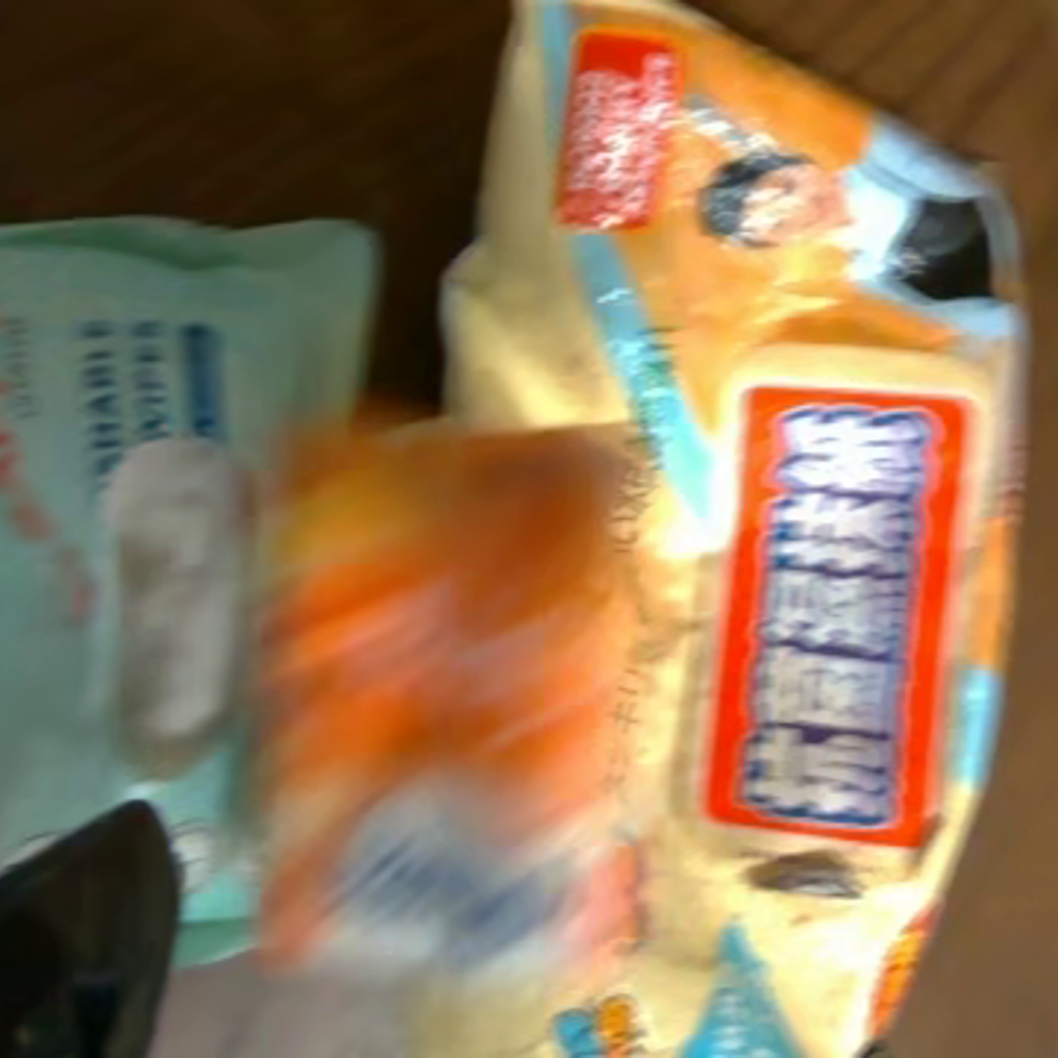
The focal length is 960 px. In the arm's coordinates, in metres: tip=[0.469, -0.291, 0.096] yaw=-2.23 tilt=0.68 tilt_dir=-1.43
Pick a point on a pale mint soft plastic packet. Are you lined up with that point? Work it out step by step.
Pale mint soft plastic packet: at (113, 351)
Where the gripper would land if lowered straight down: (372, 723)
Gap right in the image ≈ -0.046 m
Gap up in the image ≈ 0.059 m
Image right, in the arm's axes = (cos(yaw), sin(yaw)) = (cos(-2.23), sin(-2.23)) = (-0.612, -0.790)
Image up, in the arm's axes = (-sin(yaw), cos(yaw)) = (0.790, -0.612)
Move = gap right × image right + gap up × image up = -0.046 × (-0.612, -0.790) + 0.059 × (0.790, -0.612) = (0.075, 0.000) m
New position = tip + move = (0.469, -0.291) + (0.075, 0.000) = (0.544, -0.291) m
Distance to move = √(0.075² + 0.000²) = 0.075 m
Lined up (within 0.02 m)? 0.075 ≥ 0.02, so no
